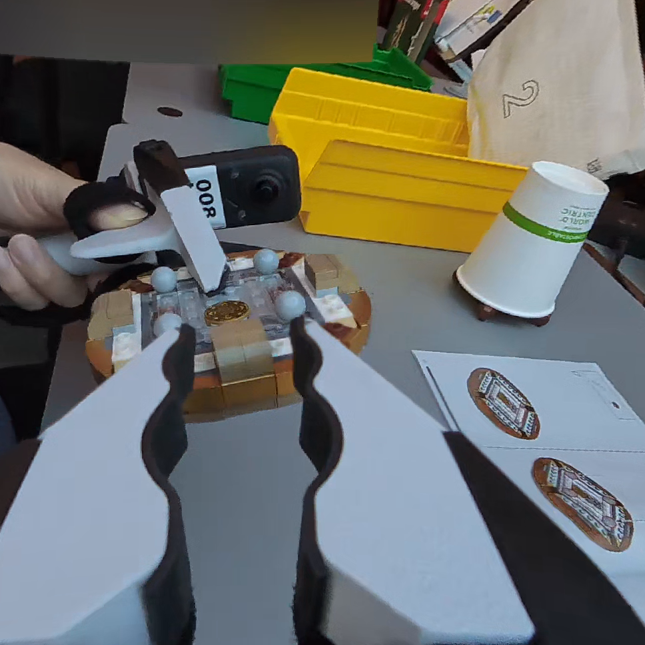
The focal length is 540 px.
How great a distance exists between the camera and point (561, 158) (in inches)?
23.17

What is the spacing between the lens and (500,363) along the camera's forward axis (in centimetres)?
46.8

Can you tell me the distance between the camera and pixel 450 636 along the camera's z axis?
0.205ft

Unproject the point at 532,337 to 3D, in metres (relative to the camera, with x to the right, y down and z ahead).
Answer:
(0.184, 0.018, 0.518)

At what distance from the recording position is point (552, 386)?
464 millimetres

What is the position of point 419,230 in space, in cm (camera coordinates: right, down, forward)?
(9.4, -9.0, 58.7)

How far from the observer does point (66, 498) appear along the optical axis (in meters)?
0.07

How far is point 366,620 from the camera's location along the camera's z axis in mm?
66

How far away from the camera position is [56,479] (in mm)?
78

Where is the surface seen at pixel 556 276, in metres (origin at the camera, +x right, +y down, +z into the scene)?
(0.194, -0.034, 0.497)

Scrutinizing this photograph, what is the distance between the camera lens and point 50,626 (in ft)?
0.19

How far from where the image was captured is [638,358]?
1.758 ft
